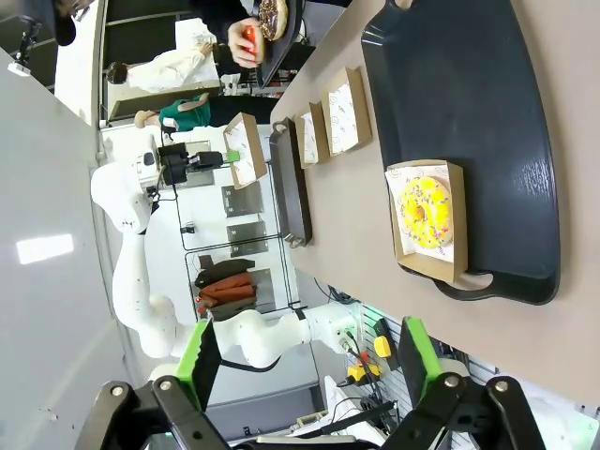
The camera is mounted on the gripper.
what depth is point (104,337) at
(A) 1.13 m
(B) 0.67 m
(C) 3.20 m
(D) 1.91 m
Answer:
(C)
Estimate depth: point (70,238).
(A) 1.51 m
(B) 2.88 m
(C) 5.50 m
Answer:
(B)
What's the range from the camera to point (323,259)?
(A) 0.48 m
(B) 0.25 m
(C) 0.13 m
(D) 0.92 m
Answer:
(D)
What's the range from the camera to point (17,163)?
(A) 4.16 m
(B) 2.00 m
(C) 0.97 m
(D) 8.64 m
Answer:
(B)
